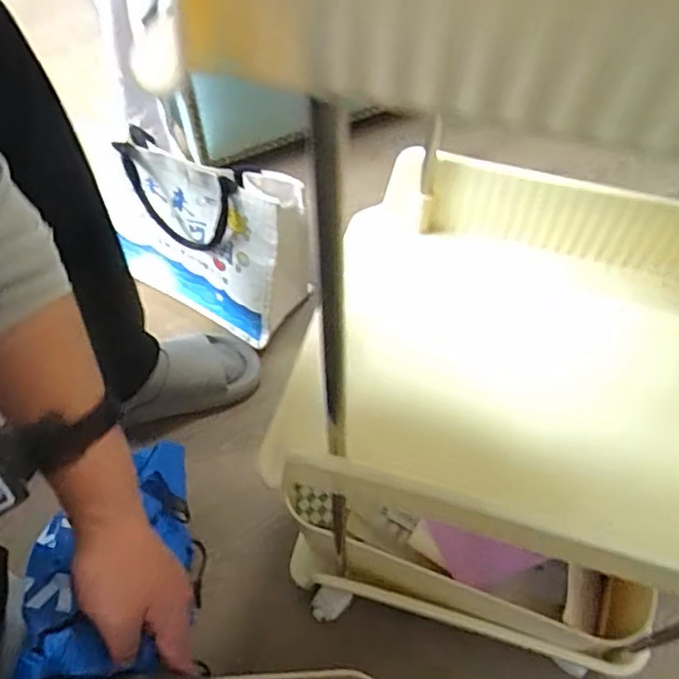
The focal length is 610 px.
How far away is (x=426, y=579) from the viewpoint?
596 mm

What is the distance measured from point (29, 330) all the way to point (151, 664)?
0.891 feet

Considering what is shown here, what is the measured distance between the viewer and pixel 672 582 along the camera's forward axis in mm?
369

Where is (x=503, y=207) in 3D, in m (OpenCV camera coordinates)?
(0.148, -0.119, 0.554)

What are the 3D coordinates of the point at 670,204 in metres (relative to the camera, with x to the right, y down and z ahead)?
(0.265, -0.109, 0.493)

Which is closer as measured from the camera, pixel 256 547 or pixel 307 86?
pixel 307 86

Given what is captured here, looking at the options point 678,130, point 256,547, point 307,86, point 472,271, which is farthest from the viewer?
point 256,547

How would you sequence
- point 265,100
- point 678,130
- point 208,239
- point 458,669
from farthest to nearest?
point 265,100, point 208,239, point 458,669, point 678,130

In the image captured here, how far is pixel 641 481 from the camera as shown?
0.438 m

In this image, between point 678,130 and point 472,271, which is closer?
point 678,130

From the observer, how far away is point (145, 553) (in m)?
0.435

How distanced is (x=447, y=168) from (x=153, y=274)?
2.027ft

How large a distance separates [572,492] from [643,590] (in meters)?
0.192

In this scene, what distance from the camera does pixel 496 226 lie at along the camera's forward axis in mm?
576

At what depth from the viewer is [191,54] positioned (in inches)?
6.93

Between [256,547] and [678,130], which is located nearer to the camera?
[678,130]

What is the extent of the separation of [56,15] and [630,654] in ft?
5.769

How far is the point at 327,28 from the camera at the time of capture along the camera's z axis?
15.6cm

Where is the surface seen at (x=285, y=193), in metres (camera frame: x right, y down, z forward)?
(-0.071, -0.191, 0.802)

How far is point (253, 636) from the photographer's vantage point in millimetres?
748

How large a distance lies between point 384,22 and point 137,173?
0.768 metres

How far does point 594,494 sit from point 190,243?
66.6 cm

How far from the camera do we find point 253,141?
1.139 m
